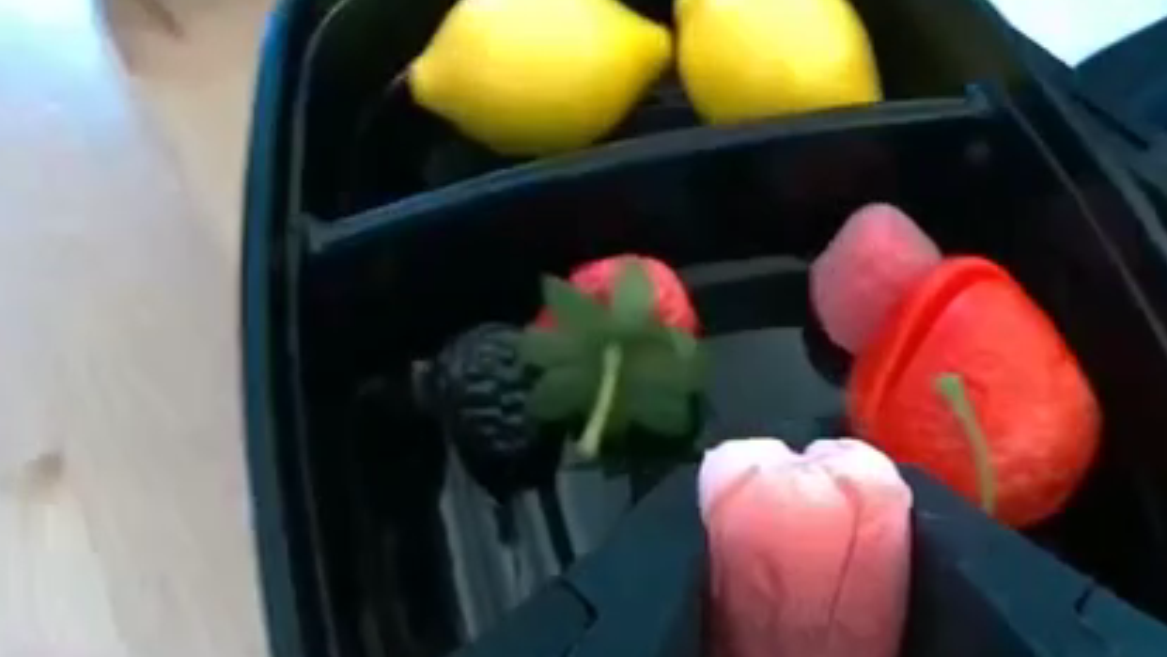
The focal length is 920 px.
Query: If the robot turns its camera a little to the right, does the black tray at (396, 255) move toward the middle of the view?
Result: no
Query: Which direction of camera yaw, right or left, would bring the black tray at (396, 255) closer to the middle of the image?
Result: left
